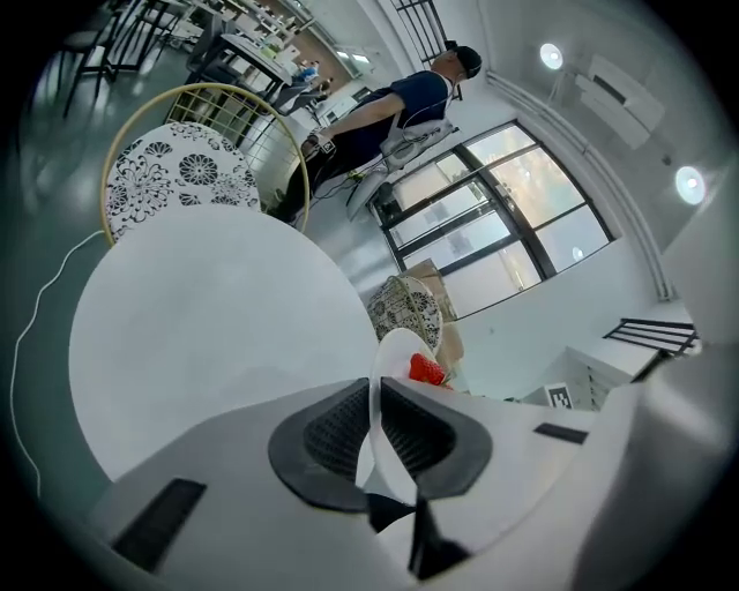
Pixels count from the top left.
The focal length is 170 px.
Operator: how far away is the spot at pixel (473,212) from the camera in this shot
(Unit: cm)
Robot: About 308.8 centimeters.
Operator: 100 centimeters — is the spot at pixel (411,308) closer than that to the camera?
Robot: yes
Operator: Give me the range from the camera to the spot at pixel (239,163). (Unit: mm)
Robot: Approximately 353 millimeters.
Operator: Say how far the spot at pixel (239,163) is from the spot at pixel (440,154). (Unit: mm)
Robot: That's roughly 4766 millimeters.
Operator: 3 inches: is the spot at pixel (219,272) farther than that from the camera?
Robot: yes
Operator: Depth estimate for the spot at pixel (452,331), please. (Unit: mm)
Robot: Approximately 2470 millimeters.
